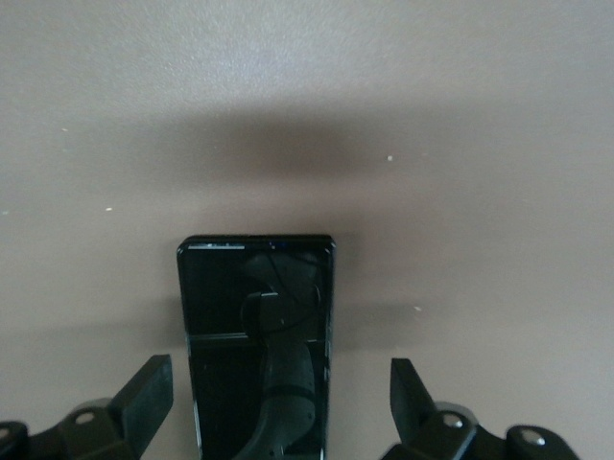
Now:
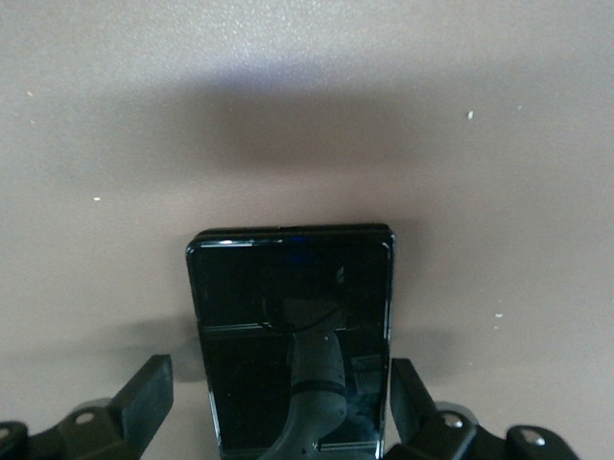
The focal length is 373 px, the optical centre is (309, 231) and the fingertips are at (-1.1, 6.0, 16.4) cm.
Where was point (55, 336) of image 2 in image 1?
[63, 318]
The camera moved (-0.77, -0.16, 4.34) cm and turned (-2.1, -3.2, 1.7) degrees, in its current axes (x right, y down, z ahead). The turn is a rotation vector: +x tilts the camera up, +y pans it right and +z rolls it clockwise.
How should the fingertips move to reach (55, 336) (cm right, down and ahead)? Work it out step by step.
In image 1: (63, 318)
Lens distortion: small
With the camera's turn undone = (63, 318) rotated by (2.1, 3.2, -1.7) degrees = (96, 308)
Disparity in x = 96 - 55 = 41 px
Pixels from centre = 96 - 309 = -213 px
Depth = (focal length · move right - pixels from centre · move ahead) / disparity = (373 · (-0.77) - (-213) · 4.34) / 41 = (-287.21 - (-924.42)) / 41 = 637.21 / 41 = 15.5 cm
Right of the camera ≈ -10.7 cm
Down from the camera ≈ 4.5 cm
Offset = (right, down, depth) - fingertips = (-10.7, 4.5, 15.5) - (-1.1, 6.0, 16.4) = (-9.6, -1.5, -0.9) cm
If I closed now, would that point be between the fingertips? no
